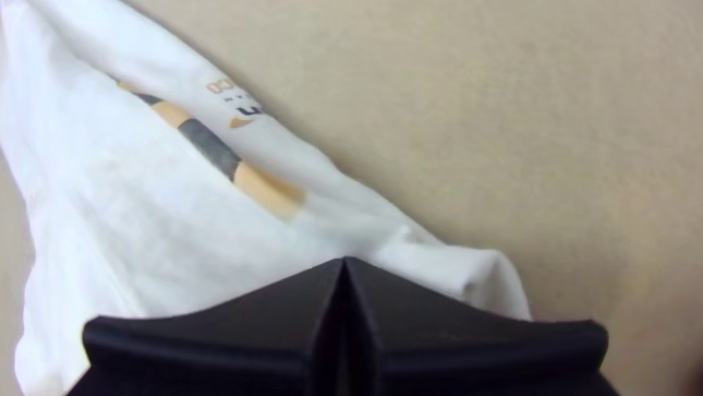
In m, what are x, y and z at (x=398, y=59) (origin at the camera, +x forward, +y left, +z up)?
(0.148, -0.020, 0.057)

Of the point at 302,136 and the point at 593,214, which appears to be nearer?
the point at 593,214

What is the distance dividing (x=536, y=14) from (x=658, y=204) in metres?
0.096

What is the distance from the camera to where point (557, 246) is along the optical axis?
4.71 inches

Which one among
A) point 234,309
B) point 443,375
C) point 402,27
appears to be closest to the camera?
point 443,375

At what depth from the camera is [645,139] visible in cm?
11.5

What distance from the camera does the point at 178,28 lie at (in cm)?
18.6

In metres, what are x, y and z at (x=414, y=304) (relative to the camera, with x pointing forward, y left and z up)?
(0.066, -0.011, -0.020)

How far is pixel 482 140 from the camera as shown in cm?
13.3

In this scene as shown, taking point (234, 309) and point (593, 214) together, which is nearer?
point (234, 309)

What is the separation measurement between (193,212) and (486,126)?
12.6 cm

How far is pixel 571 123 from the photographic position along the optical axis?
12.5 centimetres

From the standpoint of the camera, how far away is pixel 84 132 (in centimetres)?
17.5

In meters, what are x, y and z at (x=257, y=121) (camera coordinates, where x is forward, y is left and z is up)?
(0.147, 0.038, 0.031)

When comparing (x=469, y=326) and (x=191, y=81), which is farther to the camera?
(x=191, y=81)

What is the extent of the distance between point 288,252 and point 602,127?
130 mm

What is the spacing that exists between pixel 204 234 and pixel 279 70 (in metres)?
0.080

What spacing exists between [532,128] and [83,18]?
28.7 centimetres

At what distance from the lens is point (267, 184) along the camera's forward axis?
0.446 ft

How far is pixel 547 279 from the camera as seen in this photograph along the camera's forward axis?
119 mm

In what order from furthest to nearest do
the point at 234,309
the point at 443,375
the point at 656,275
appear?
the point at 656,275 → the point at 234,309 → the point at 443,375

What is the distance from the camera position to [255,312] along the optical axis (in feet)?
0.204

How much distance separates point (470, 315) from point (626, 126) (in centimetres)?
11.7
